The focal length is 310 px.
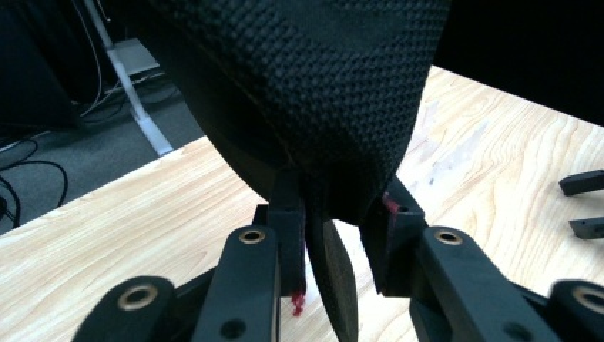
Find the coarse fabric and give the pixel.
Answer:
[314,86]

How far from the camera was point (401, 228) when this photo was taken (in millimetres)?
81
